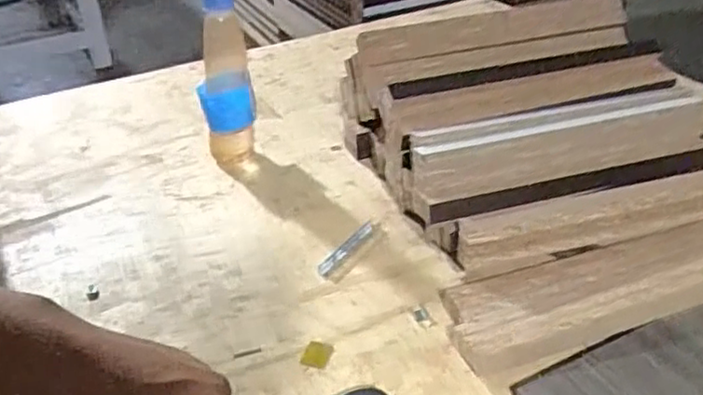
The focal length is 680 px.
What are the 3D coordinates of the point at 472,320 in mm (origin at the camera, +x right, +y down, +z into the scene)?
(96, 97, 539)

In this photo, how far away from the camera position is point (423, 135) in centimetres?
62.3

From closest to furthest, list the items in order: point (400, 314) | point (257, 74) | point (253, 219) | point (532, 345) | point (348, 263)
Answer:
point (532, 345), point (400, 314), point (348, 263), point (253, 219), point (257, 74)

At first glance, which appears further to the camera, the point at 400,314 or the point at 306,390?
the point at 400,314

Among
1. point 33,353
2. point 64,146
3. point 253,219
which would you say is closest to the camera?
point 33,353

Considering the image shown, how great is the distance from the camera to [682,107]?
0.692 meters

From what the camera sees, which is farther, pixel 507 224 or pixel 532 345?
pixel 507 224

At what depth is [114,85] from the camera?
1020mm

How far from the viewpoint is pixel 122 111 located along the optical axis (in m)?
0.938

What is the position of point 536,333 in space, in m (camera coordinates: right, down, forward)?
(0.140, 0.103, 0.516)

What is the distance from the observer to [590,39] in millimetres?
784

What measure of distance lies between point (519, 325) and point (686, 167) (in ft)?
0.911

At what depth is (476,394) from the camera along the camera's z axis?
1.644 feet

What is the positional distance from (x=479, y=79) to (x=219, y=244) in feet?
1.008

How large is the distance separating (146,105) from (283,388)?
1.850 feet

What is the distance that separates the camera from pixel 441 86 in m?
0.671

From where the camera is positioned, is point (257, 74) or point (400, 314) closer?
point (400, 314)

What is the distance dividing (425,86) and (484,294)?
21.9 centimetres

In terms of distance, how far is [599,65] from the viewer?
2.377ft

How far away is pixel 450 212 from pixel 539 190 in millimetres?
93

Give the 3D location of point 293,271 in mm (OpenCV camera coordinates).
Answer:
(-53, 68, 625)

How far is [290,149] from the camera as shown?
841 millimetres

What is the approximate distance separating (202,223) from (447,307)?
27.5 centimetres
